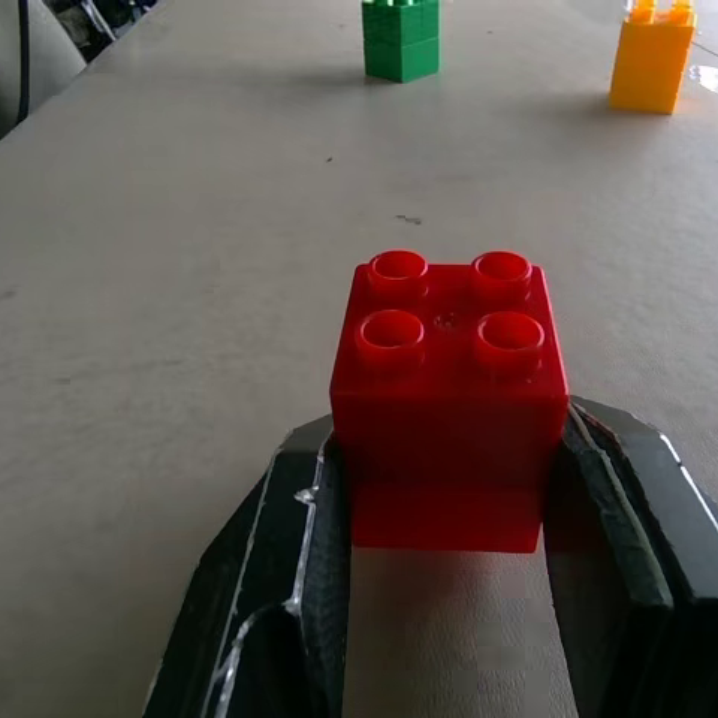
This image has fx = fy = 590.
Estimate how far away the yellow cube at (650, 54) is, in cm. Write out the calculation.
Real span ≈ 3.0 cm
Opposite edges: (616, 48), (687, 62)
Apparent span = √((687 − 616)² + (62 − 48)²) = 72 px
Depth = focal length × real span / apparent span = 590 × 3.0 / 72 = 24.6 cm
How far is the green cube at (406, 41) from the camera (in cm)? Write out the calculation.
Real span ≈ 4.0 cm
Opposite edges: (364, 41), (440, 41)
Apparent span = 440 − 364 = 76 px
Depth = focal length × real span / apparent span = 590 × 4.0 / 76 = 31.1 cm
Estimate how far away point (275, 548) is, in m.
0.062
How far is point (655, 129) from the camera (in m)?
0.249
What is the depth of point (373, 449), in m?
0.081
